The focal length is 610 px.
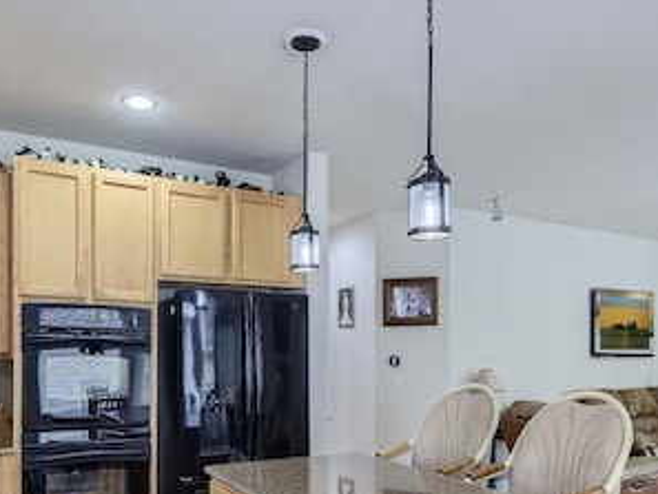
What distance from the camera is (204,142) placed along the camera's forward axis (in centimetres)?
389

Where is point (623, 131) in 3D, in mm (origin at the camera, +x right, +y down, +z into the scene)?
(1835, -671, 4075)

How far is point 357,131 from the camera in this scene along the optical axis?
389 centimetres

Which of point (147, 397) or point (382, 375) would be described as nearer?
point (147, 397)

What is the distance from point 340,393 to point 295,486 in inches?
176

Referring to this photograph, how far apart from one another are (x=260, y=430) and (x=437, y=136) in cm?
213

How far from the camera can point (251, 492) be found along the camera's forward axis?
6.40 feet

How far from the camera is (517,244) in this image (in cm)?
628

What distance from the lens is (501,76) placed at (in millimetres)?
3237

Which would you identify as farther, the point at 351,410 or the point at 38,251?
the point at 351,410

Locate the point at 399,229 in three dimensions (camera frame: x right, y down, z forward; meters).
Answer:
(0.69, -0.12, 6.12)

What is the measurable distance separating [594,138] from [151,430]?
3325mm

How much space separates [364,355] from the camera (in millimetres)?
6167

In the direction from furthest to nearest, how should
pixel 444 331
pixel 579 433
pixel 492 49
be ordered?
pixel 444 331 > pixel 492 49 > pixel 579 433

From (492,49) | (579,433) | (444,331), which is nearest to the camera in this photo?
(579,433)

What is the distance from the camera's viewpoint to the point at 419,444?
2957 millimetres

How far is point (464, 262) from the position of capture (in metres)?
5.87

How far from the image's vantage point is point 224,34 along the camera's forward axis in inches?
108

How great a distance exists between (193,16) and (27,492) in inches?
94.3

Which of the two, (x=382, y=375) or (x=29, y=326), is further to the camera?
(x=382, y=375)

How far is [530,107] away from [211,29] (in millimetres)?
1863

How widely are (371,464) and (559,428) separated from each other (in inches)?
31.0

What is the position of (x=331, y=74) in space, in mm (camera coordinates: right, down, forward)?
(3, -798, 3129)
